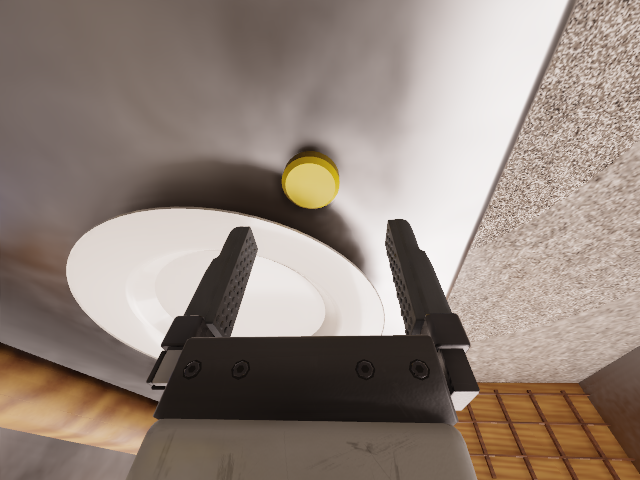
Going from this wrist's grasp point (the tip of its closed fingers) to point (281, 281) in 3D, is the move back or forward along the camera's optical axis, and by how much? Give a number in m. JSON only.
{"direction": "forward", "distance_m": 0.092}

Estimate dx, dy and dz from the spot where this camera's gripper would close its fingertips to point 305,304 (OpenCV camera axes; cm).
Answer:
(-1.4, 6.7, 11.5)

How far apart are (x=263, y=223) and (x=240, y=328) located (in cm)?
17.8

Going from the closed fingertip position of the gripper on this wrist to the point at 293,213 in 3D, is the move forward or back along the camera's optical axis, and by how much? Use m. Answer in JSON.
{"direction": "forward", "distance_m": 0.048}

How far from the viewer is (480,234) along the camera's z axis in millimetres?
1357

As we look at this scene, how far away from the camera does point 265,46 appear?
116 mm

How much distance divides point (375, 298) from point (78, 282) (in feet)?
0.799

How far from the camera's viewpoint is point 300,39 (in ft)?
0.372

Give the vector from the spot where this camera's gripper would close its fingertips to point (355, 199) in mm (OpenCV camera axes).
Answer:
(25, -25, 39)

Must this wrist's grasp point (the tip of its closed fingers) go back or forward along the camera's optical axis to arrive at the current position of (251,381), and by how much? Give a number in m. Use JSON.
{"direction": "back", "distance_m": 0.069}

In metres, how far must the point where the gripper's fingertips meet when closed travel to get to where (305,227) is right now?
0.058

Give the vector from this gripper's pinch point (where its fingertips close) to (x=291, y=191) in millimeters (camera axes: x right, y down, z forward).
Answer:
(-17, -27, 24)

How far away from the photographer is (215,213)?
5.92 inches

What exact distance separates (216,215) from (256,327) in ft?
0.561

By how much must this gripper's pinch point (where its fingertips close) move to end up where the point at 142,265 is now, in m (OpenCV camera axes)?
(-0.139, 0.023, 0.064)

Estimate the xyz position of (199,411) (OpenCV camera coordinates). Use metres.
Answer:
(-0.028, 0.040, 0.057)

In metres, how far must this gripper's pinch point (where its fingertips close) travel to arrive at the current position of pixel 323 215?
0.051

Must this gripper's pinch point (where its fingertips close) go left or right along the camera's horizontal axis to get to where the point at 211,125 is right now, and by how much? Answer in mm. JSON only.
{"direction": "left", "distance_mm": 61}

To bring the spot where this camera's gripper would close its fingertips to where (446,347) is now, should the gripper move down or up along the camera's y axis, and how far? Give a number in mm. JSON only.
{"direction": "down", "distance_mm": 34}

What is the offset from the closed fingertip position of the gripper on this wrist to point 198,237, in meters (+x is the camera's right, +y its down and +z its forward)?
(-0.082, 0.001, 0.039)
